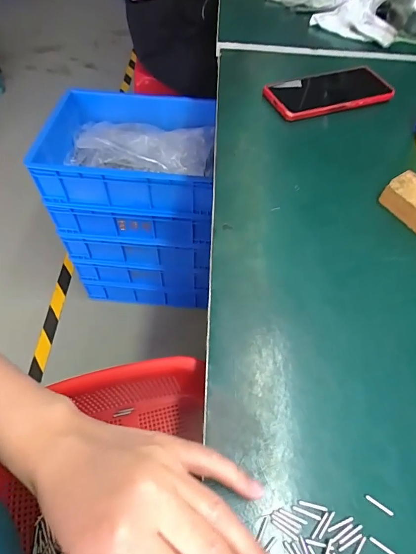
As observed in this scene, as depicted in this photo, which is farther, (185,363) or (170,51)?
(170,51)

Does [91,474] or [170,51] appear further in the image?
[170,51]

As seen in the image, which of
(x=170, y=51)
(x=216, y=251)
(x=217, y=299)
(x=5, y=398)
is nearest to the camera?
(x=5, y=398)

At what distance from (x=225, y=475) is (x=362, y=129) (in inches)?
17.22

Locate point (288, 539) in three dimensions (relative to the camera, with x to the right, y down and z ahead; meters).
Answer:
(0.049, 0.158, 0.218)

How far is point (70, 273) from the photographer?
1.16 m

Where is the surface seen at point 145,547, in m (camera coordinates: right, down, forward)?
(-0.030, 0.131, 0.175)

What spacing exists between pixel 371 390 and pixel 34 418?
238 millimetres

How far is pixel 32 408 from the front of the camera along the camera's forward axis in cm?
23.1

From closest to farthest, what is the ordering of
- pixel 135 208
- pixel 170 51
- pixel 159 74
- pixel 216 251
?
1. pixel 216 251
2. pixel 135 208
3. pixel 170 51
4. pixel 159 74

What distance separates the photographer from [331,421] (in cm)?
25.9

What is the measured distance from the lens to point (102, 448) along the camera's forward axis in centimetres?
21.0

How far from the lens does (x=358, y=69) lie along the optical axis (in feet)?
1.66

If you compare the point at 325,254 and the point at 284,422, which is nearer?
the point at 284,422

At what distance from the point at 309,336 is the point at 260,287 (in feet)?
0.19

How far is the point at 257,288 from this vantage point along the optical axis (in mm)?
321

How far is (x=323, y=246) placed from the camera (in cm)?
35.0

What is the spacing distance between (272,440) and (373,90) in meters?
0.47

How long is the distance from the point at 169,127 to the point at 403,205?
26.26 inches

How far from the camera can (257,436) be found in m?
0.25

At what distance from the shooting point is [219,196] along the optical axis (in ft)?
1.23

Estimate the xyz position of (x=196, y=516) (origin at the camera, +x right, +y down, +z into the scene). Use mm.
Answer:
(-6, 126, 191)

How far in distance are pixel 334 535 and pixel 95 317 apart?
1.00 meters
